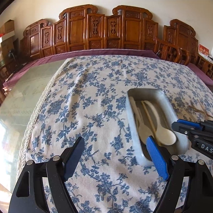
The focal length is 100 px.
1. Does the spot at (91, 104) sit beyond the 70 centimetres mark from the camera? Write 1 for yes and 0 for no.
0
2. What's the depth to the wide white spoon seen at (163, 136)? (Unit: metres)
Approximately 0.211 metres.
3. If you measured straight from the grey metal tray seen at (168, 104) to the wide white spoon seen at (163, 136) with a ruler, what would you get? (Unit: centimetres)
Approximately 9.4 centimetres.
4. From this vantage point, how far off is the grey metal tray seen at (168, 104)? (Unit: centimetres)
Approximately 24.7 centimetres.
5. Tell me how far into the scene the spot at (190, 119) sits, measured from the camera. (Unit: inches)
Approximately 10.5 inches.
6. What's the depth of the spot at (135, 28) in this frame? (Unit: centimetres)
Approximately 95.8 centimetres.
